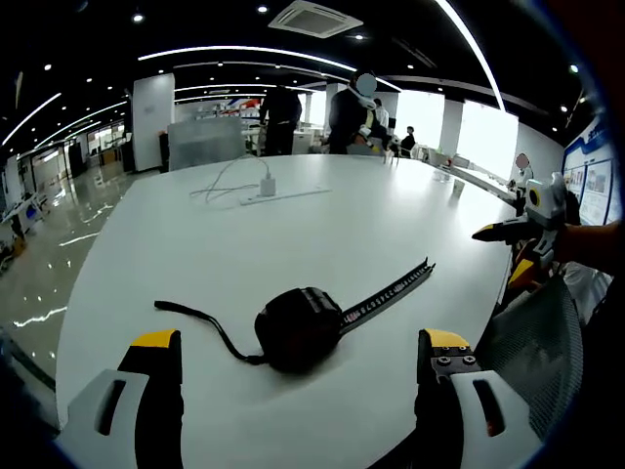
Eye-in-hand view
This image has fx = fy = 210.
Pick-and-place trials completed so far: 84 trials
Estimate how far the point at <298, 327> lies from the surface at <342, 203> in the physical scene. [m] 0.5 meters
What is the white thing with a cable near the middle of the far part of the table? A white plug or charger
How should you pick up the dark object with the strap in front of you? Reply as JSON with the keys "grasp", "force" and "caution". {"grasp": "close the fingers around the sides of the body", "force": "firm but moderate", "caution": "avoid pulling on the strap or bending the extended strip"}
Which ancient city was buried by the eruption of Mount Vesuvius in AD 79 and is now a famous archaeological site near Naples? The city was Pompeii.
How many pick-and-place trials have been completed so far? 84 pick-and-place trials have been completed so far.
Ranking the surface at <308, 150> and the point at <298, 327> by distance from the camera, which comes out farther? the surface at <308, 150>
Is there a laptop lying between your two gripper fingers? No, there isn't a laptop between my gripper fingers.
how far is the surface at <298, 249> from the surface at <308, 150> in real life
[m] 3.3 meters
How far away from the viewer does the surface at <298, 249> sit? [m] 0.4 meters
